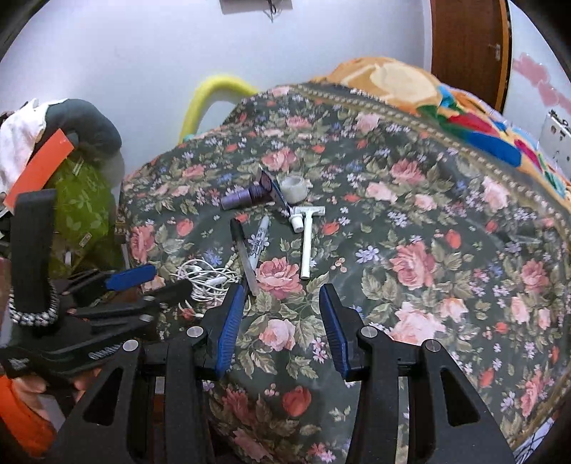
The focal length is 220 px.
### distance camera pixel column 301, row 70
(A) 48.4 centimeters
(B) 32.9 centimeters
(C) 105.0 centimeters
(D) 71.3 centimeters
C

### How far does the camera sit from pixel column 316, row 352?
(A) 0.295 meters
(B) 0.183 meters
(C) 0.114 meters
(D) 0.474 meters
B

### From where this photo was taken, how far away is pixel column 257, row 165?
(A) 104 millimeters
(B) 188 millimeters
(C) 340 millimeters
C

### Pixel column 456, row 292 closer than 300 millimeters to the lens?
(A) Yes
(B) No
A

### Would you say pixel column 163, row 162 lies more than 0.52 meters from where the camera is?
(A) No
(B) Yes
A

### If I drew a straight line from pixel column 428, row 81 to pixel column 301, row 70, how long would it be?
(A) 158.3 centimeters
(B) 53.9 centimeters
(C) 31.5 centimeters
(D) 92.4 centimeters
D

